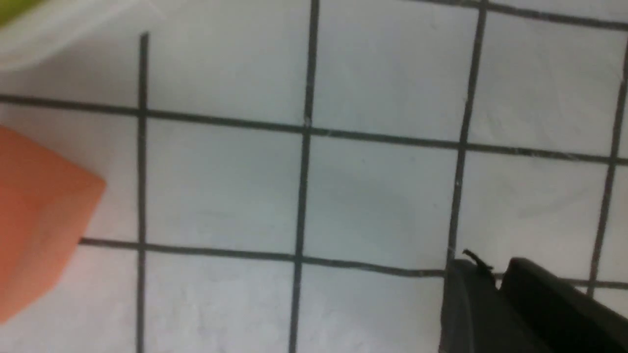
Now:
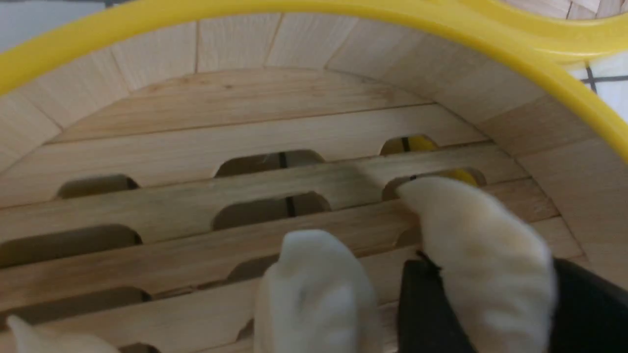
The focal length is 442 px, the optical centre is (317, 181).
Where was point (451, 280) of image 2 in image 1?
moved
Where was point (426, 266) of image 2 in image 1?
on the gripper
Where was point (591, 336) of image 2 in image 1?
on the gripper
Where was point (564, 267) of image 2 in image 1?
on the gripper
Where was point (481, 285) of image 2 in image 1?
out of view
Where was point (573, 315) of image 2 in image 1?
on the gripper
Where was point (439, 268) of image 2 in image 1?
on the gripper
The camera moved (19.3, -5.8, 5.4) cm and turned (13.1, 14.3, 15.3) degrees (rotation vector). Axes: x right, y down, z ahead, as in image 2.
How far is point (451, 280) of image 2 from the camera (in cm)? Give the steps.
In image 1: it moved, so can't triangulate
Depth by eye ~ 10.1 cm
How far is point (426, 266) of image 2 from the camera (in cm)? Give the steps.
In image 1: it moves with the camera, so can't triangulate
Depth by eye ~ 10.9 cm
